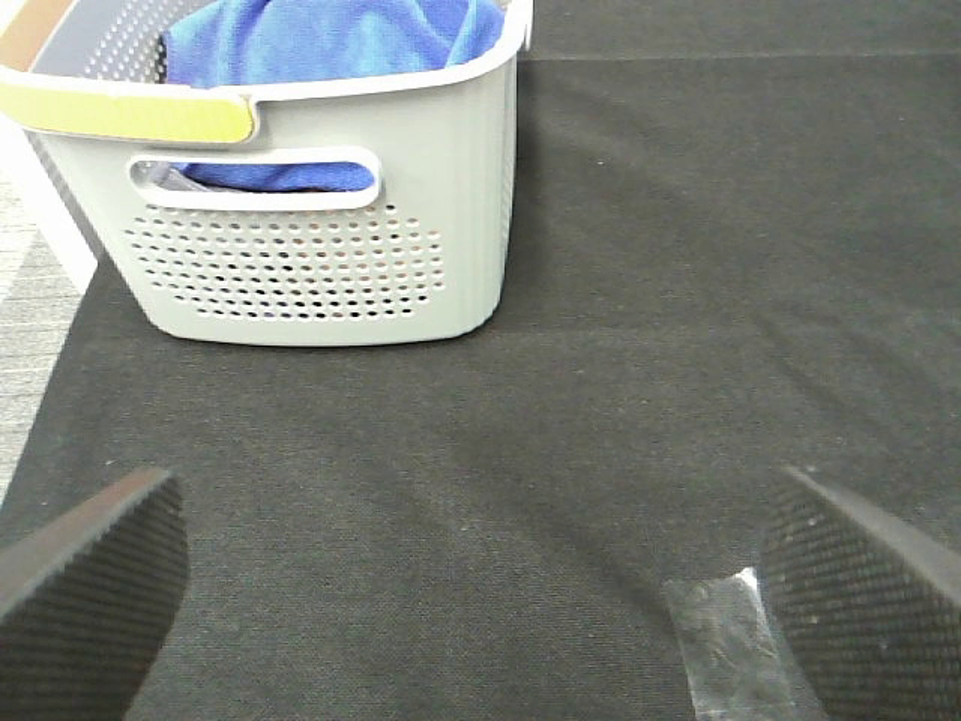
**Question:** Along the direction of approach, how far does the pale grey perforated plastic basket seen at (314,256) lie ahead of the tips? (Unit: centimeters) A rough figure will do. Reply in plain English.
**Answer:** 30 centimetres or so.

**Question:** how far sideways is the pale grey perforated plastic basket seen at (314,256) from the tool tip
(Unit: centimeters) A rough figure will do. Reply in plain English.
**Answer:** Around 9 centimetres left.

